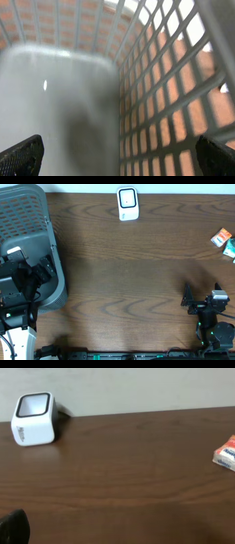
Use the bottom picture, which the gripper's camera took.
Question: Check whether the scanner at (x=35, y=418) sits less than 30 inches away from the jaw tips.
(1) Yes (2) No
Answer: 1

